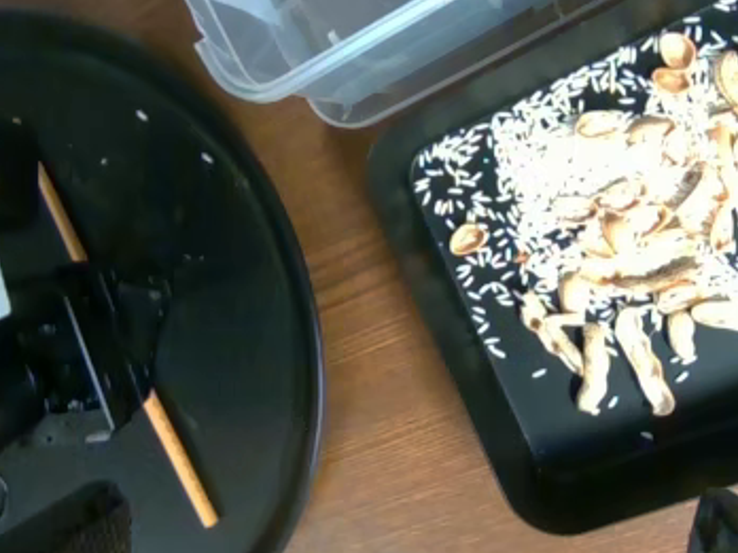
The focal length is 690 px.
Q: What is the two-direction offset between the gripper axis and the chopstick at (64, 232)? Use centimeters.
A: 18.5 centimeters to the left / 6.4 centimeters down.
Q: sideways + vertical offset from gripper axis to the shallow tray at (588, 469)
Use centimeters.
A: 8.3 centimeters to the right / 14.3 centimeters down.
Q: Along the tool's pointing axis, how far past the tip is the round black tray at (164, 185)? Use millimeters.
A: 266 millimeters.
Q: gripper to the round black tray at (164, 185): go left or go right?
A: Left.
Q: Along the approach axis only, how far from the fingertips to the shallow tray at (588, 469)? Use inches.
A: 7.0 inches.
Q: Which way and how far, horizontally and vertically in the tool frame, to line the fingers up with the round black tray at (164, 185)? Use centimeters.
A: 12.5 centimeters to the left / 3.6 centimeters down.
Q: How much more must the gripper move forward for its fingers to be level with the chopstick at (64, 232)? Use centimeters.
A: 27.1 centimeters.
